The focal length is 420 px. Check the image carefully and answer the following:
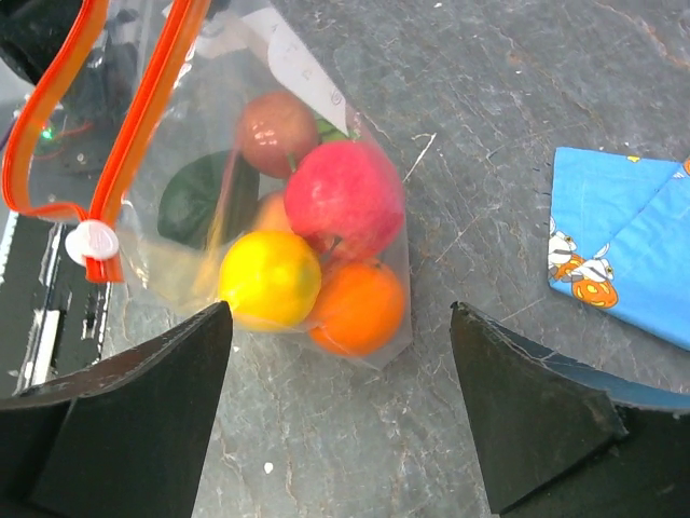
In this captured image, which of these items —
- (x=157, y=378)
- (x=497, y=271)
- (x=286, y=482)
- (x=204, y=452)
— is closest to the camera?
(x=157, y=378)

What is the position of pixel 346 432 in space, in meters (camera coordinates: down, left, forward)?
(0.131, -0.001, 0.321)

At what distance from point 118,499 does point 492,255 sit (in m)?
0.34

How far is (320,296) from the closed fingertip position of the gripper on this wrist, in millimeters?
119

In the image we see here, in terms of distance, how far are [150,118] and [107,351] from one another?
28.4cm

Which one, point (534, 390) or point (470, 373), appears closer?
point (534, 390)

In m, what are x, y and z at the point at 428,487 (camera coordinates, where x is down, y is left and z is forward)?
(0.162, -0.060, 0.299)

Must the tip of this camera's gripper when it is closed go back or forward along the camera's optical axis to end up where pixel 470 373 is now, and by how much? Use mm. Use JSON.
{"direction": "back", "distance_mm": 24}

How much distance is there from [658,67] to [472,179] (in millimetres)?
239

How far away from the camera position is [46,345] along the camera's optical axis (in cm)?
37.8

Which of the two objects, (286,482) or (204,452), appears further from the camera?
(286,482)

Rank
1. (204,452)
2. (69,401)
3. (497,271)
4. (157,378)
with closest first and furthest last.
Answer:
(69,401), (157,378), (204,452), (497,271)

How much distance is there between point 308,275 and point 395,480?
171 mm

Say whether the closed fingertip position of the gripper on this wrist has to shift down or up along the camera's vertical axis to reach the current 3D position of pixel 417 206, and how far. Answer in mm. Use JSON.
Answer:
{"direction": "up", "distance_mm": 67}

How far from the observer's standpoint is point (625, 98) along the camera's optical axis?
1.377 feet

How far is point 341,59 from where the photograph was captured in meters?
0.49

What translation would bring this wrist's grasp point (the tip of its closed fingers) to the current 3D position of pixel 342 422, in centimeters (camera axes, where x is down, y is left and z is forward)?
(10.8, 0.0, 17.5)

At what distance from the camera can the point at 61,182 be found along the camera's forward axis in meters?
0.45

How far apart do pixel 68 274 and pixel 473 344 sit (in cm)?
41.8

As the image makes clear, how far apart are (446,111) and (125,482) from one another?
43.6 cm

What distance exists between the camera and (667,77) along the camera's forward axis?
1.394 ft

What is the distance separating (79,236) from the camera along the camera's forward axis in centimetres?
15.2

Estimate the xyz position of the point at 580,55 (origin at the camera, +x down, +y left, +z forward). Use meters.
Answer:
(-0.221, -0.255, 0.450)

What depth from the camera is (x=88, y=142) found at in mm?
465

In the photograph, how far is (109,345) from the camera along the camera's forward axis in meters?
0.37

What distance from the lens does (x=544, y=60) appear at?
452 mm
